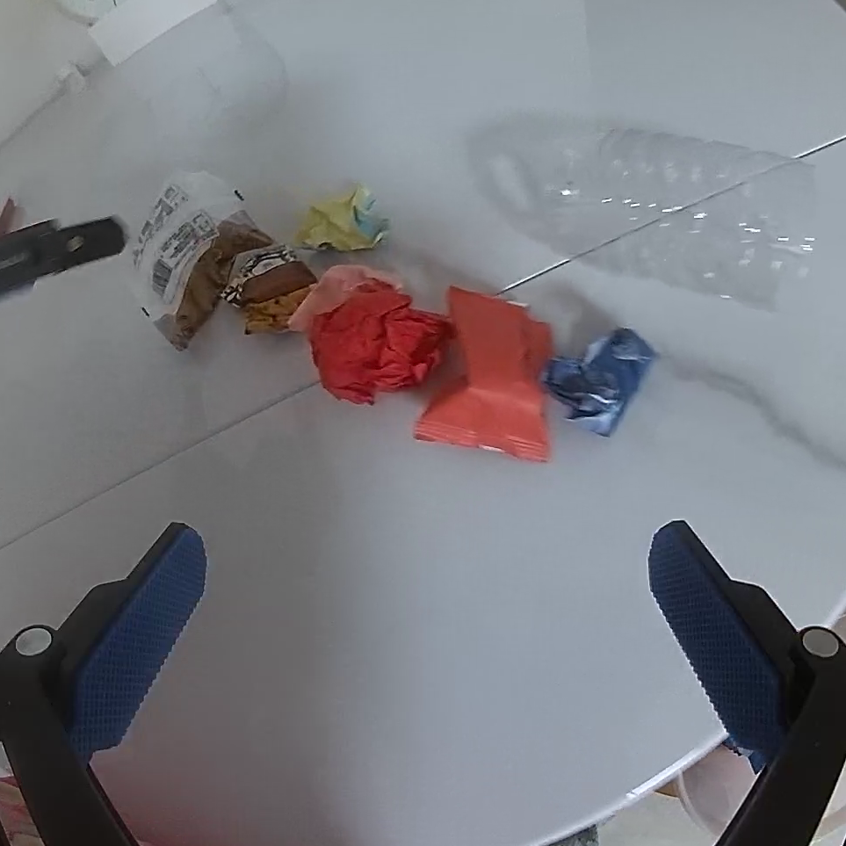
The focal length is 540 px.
0.9 in wide hole, the red paper ball located at (380, 347) pass or not
Write 1 for yes and 0 for no. 0
Camera-wise, the red paper ball located at (380, 347) or the round white table located at (603, 19), which is closer? the red paper ball
Distance of the blue wrapper located at (598, 367) from the lens (inches)? approx. 8.2 in
